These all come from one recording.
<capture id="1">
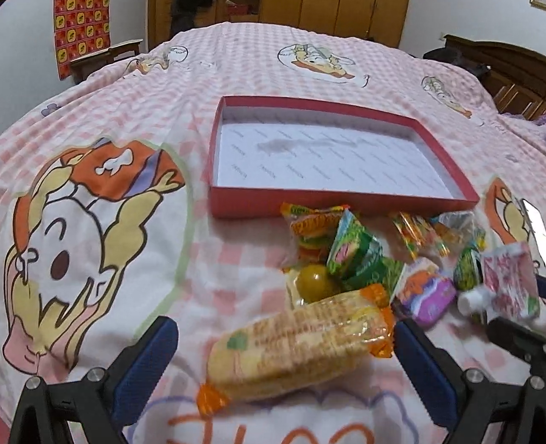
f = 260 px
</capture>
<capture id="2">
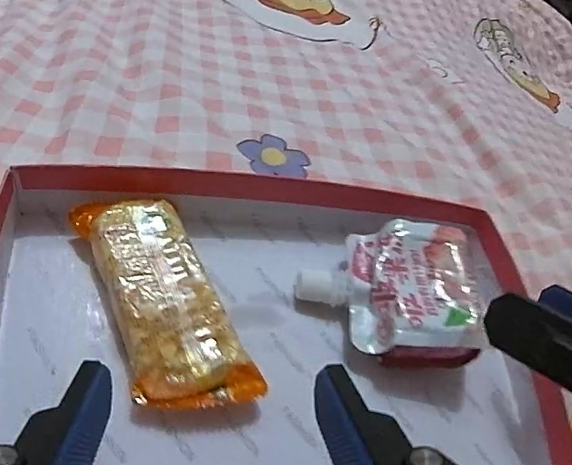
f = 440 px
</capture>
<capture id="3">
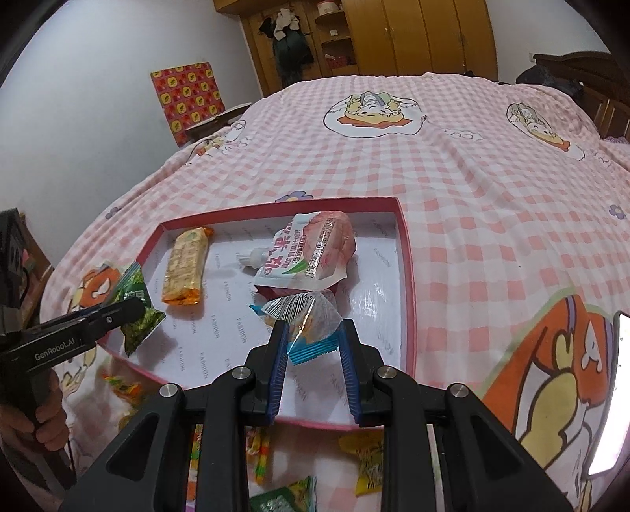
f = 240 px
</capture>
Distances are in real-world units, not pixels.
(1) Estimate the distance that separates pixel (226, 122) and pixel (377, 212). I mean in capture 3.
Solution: I get 2191 millimetres.
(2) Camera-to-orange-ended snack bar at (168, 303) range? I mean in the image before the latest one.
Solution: It's about 165 millimetres away.
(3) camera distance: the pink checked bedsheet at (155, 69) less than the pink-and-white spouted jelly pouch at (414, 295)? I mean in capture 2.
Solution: No
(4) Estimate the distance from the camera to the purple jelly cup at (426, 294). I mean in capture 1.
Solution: Looks like 162 millimetres.
